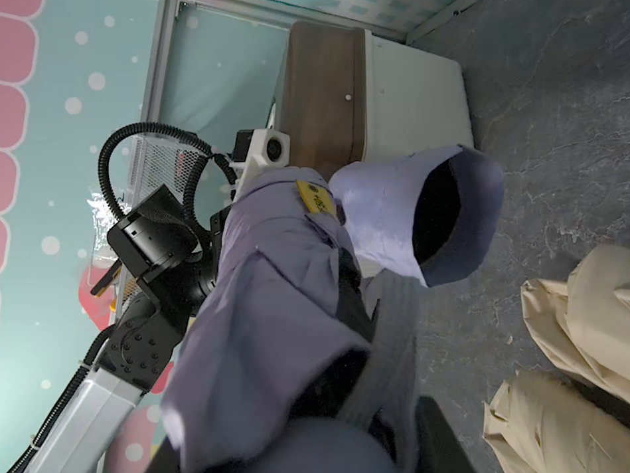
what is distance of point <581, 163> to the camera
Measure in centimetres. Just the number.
36
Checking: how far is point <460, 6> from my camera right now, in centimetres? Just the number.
61
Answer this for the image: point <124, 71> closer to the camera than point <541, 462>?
No.
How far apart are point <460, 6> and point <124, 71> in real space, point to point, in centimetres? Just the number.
56
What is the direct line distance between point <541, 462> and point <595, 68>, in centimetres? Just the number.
27
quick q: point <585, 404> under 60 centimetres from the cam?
Yes.
